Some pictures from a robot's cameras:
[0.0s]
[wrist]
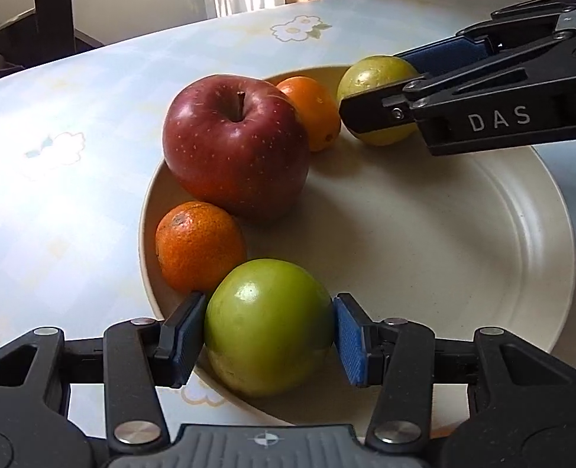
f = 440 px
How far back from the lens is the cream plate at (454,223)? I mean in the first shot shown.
204 millimeters
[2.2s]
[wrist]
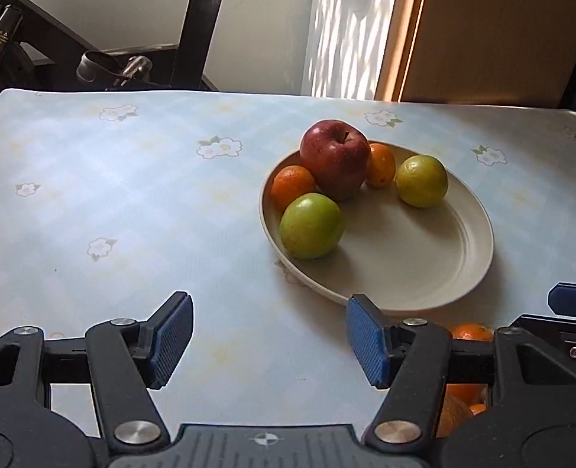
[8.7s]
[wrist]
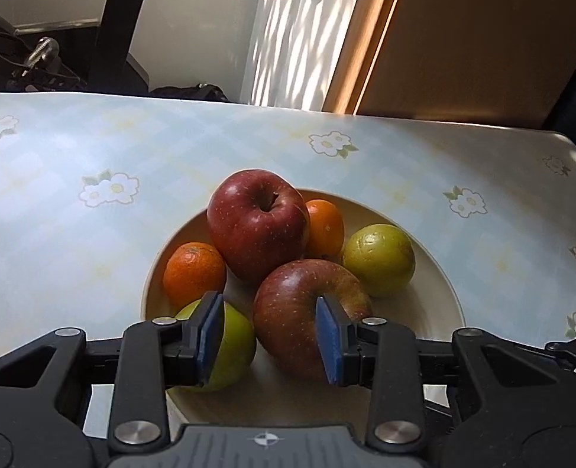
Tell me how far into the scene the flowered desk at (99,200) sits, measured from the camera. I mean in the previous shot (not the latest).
362 millimeters
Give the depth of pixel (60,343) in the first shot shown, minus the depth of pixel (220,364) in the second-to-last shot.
-186 millimeters
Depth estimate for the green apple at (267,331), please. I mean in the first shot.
127 millimeters
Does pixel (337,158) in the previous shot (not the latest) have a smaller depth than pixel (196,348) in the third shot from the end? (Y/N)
N
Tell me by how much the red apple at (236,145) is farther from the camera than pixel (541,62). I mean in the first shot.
50 millimeters
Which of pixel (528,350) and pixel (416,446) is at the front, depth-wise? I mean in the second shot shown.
pixel (416,446)
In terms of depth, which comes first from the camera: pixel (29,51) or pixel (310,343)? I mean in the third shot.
pixel (310,343)
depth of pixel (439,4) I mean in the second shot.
479 millimeters
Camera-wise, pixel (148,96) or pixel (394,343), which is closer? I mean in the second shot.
pixel (394,343)
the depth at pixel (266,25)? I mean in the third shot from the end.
314 millimeters
